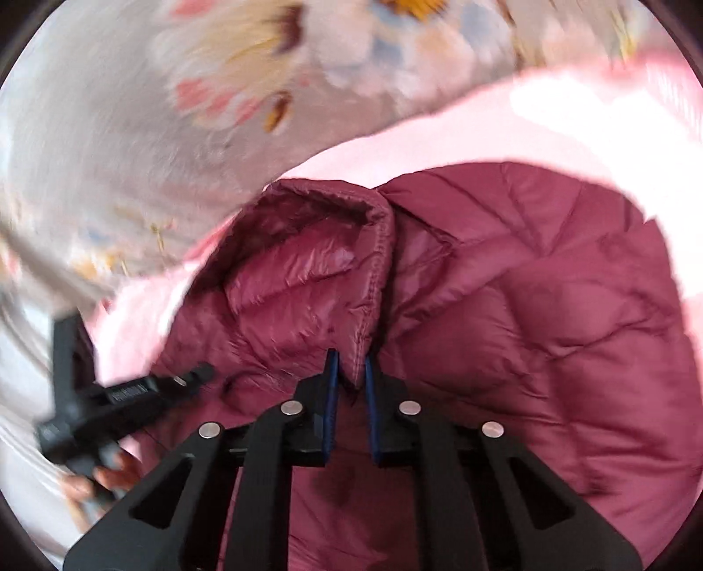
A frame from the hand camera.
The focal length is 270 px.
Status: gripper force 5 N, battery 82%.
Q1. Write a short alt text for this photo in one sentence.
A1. A black gripper with blue-edged tips reaches toward a crumpled maroon quilted garment on a bed-like surface with floral fabric behind it.

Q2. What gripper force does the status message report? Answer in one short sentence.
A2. The reported gripper force is 5 N.

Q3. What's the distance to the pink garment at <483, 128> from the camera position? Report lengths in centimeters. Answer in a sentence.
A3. The camera is 20.4 centimetres from the pink garment at <483, 128>.

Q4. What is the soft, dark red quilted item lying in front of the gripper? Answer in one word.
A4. Jacket

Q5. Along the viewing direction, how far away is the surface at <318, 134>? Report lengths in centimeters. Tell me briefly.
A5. Depth: 27.7 centimetres.

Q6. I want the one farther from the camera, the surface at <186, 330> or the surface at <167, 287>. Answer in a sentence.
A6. It's the surface at <167, 287>.

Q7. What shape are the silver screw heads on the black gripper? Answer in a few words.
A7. Small and round

